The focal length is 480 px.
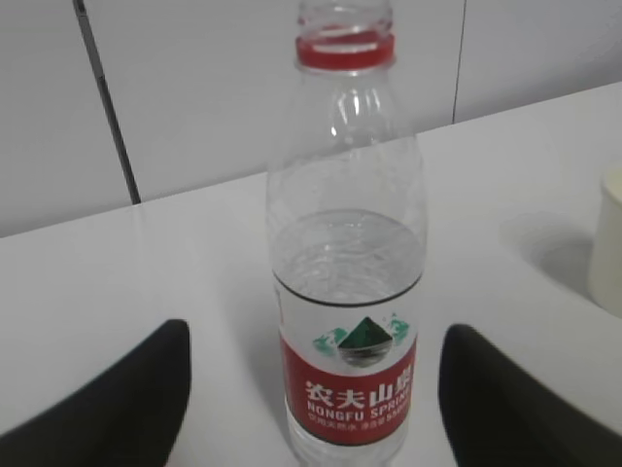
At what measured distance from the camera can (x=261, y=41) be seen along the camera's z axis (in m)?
0.463

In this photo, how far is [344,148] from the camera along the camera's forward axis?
15.6 cm

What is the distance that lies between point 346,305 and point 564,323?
21.7 cm

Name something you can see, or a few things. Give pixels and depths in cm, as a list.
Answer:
- bottle (350,293): 16.7 cm

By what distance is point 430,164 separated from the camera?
0.519m

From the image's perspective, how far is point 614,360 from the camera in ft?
0.950

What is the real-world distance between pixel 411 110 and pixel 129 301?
0.398 m

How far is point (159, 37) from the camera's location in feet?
1.380

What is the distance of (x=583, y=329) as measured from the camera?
312 mm

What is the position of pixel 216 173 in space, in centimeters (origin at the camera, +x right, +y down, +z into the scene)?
(-10.1, -4.7, 51.1)

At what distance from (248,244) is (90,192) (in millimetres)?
174

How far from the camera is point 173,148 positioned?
47.6 cm

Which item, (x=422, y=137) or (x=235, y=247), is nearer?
(x=235, y=247)

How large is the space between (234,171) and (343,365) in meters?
0.365

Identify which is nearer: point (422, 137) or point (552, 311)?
point (552, 311)

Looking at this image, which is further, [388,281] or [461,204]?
[461,204]

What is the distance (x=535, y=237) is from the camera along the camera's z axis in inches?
15.67

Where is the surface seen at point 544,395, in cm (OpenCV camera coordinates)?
(4.0, 3.0, 8.2)
